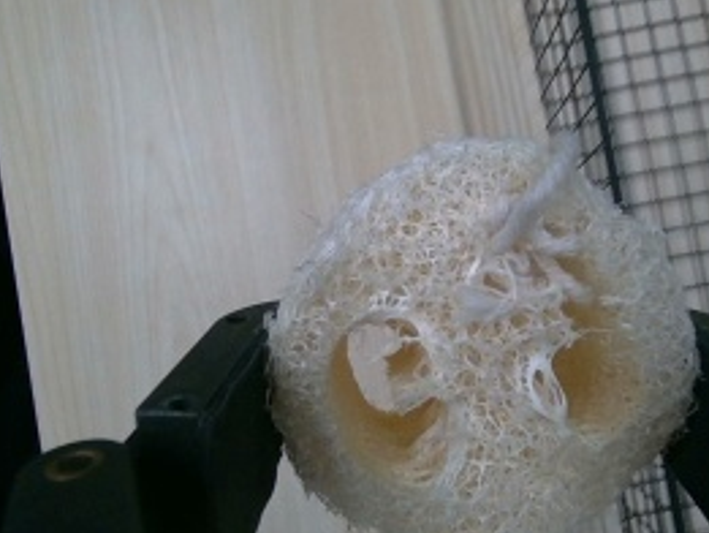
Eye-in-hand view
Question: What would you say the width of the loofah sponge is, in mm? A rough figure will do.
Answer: 52

